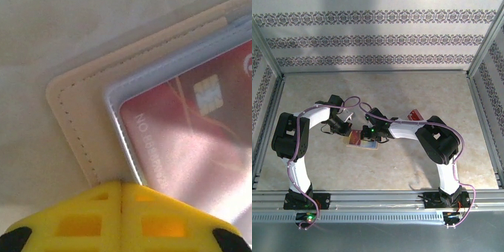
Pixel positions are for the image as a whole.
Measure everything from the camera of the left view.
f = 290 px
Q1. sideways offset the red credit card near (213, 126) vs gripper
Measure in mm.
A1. 29 millimetres right

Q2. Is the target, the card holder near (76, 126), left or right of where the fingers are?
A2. Left

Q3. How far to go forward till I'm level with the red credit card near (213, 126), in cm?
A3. Approximately 0.9 centimetres

